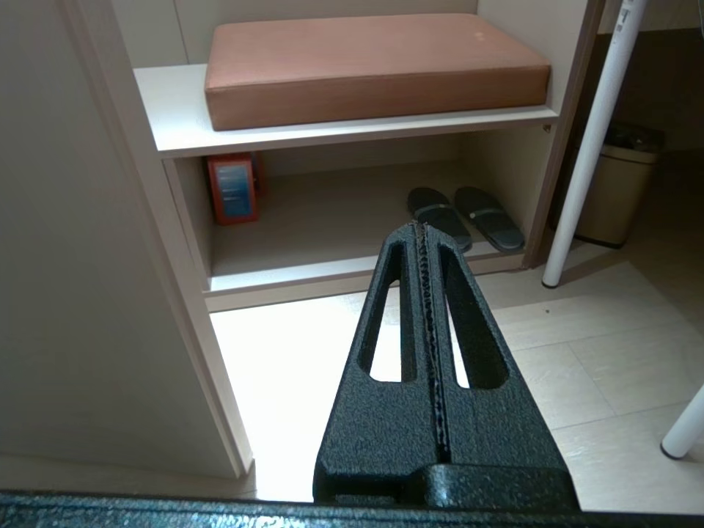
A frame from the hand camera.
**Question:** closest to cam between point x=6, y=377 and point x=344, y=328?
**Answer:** point x=6, y=377

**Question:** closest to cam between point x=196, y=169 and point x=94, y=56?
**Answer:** point x=94, y=56

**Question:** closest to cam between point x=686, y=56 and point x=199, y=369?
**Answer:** point x=199, y=369

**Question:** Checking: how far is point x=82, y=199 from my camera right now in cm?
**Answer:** 47.3 centimeters

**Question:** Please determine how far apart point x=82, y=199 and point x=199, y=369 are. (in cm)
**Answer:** 26.8 centimeters

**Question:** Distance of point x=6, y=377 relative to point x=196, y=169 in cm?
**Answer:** 59.0 centimeters

